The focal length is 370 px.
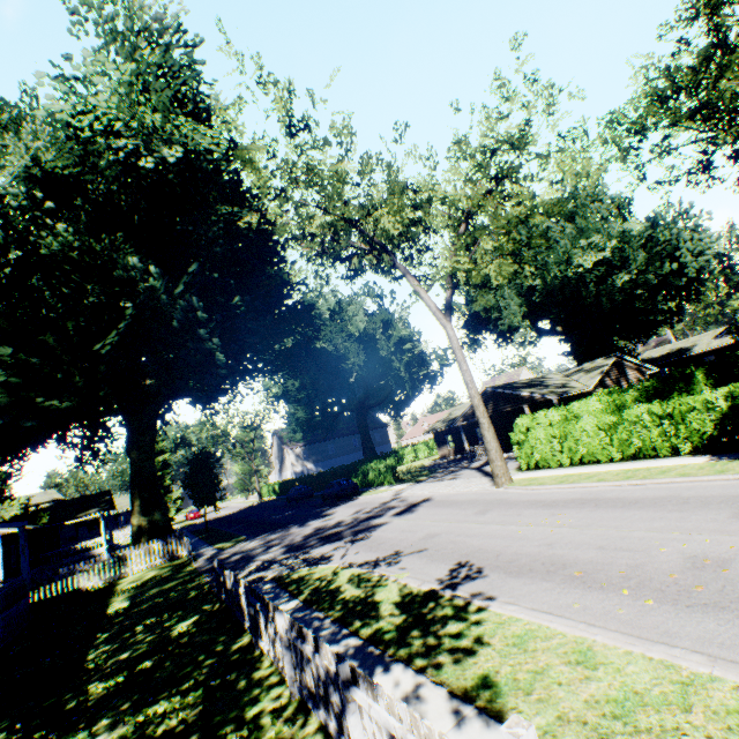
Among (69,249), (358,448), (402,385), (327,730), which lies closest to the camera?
(327,730)

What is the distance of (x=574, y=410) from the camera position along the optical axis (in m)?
22.0

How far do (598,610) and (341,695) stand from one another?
448 centimetres

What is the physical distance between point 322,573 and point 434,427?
3397cm

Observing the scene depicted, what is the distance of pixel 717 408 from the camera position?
13453 millimetres

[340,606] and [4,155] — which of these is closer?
[340,606]

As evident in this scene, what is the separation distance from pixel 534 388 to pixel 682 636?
25787mm

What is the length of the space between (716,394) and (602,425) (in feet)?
14.3

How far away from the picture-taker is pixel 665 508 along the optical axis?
9.73m

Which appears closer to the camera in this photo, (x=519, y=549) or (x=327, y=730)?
(x=327, y=730)

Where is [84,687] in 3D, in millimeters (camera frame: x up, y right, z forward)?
(-7298, -6530, 8477)

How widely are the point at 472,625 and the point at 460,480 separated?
1814 centimetres

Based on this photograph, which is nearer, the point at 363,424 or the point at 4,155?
the point at 4,155

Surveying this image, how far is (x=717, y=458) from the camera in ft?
41.6

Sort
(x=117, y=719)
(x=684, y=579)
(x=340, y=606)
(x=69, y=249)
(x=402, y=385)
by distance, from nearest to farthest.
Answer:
1. (x=684, y=579)
2. (x=117, y=719)
3. (x=340, y=606)
4. (x=69, y=249)
5. (x=402, y=385)

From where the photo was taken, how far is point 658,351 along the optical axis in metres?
54.1

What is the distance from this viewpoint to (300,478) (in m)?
51.4

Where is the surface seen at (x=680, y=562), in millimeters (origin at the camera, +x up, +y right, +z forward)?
(-3597, 5787, 6871)

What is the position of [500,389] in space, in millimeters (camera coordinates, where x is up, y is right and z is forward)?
(-1626, 10546, 29734)

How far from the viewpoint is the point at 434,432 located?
45.4 metres

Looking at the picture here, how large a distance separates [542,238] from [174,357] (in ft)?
62.8

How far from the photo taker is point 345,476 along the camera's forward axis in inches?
1554

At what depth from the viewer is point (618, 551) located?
8023 millimetres
